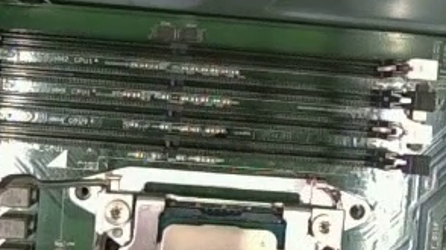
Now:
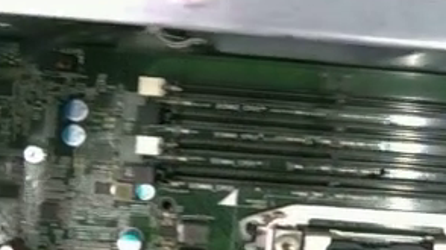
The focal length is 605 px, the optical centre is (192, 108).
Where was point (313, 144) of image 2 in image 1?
[150, 100]
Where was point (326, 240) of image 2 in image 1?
[161, 205]
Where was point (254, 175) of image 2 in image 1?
[85, 133]
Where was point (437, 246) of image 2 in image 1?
[287, 213]
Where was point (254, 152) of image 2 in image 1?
[85, 108]
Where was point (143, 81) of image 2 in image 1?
out of view
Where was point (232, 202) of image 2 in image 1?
[62, 163]
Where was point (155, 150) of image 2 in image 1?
out of view
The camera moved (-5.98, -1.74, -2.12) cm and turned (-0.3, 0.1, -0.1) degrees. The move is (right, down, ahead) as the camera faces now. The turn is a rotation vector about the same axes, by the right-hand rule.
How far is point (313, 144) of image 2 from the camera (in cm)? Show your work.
Same point in image 1: (150, 100)
Lens distortion: small
Without the rotation = (150, 100) rotated by (0.3, -0.1, 0.1) degrees = (149, 97)
Disparity in x = 149 − 313 = -164 px
Pixels from centre = 149 − 192 = -43 px
Depth = (focal length × move right − pixels from centre × move ahead) / disparity = (605 × (-5.98) − (-43) × (-2.12)) / (-164) = (-3617.9 − 91.16) / (-164) = -3709.06 / (-164) = 22.6 cm
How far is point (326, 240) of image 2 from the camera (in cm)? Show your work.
Same point in image 1: (161, 205)
Lens distortion: small
Without the rotation = (161, 205) rotated by (0.3, -0.1, 0.1) degrees = (160, 202)
Disparity in x = 160 − 326 = -166 px
Pixels from centre = 160 − 192 = -32 px
Depth = (focal length × move right − pixels from centre × move ahead) / disparity = (605 × (-5.98) − (-32) × (-2.12)) / (-166) = (-3617.9 − 67.84) / (-166) = -3685.74 / (-166) = 22.2 cm
